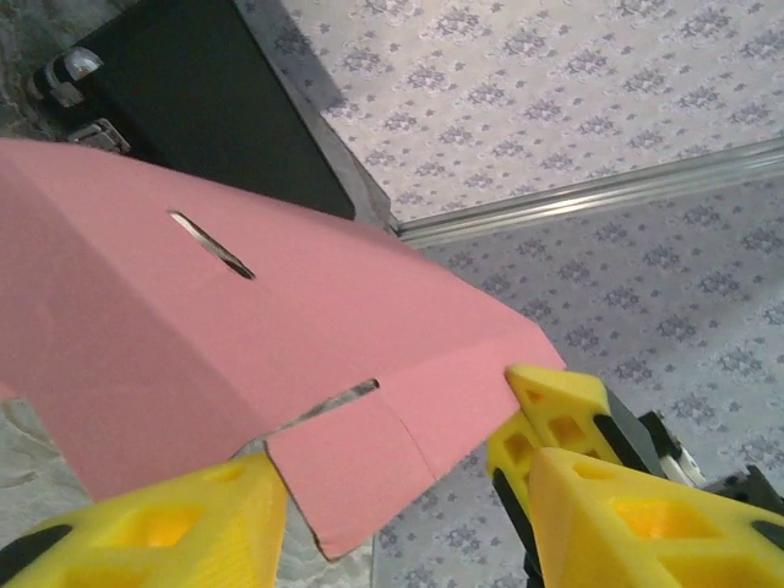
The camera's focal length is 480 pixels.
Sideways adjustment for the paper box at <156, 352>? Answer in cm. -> 5.3 left
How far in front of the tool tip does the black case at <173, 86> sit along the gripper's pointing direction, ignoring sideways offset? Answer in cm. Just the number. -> 33.1
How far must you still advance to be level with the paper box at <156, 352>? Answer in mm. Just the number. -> 18
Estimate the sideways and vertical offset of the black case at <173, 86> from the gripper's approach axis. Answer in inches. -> 7.0 left, then 2.3 up
